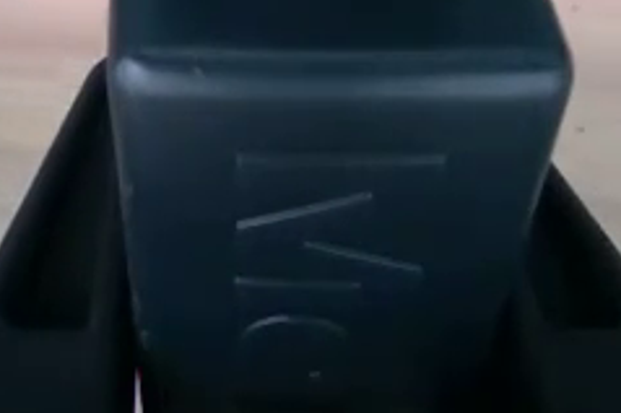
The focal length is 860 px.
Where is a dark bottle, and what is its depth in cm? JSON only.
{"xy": [344, 63], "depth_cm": 6.4}
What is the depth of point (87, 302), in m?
0.083
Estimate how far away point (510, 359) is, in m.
0.080
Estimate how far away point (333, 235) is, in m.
0.072
